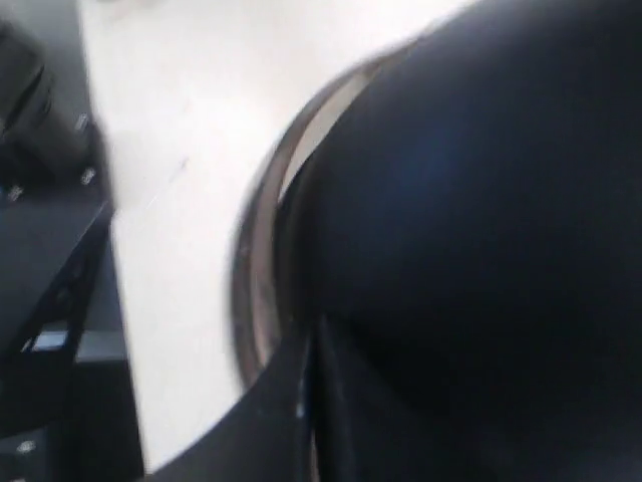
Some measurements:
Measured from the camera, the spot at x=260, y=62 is 59.5 cm away.
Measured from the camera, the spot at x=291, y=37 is 61.5 cm away.
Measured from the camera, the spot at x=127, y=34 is 61.5 cm away.
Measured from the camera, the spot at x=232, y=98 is 56.9 cm away.
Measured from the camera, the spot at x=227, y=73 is 58.7 cm away.
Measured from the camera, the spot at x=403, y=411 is 7.7 cm away.
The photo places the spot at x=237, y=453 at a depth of 6.5 cm.
